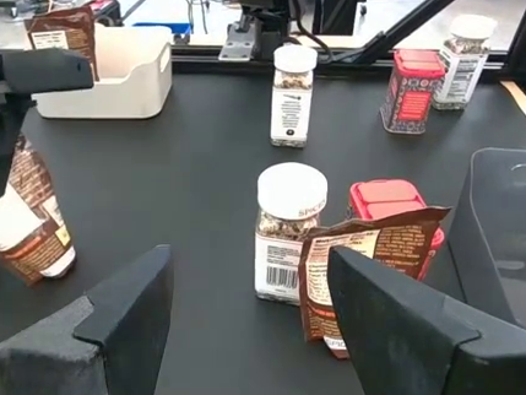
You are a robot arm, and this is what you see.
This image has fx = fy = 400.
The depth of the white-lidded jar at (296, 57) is 42.3 cm.
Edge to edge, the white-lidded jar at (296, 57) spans 4.2 cm.
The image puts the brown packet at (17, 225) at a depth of 30.1 cm.
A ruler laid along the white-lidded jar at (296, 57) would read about 11.2 cm.
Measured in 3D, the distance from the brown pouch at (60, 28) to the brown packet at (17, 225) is 32.1 cm.
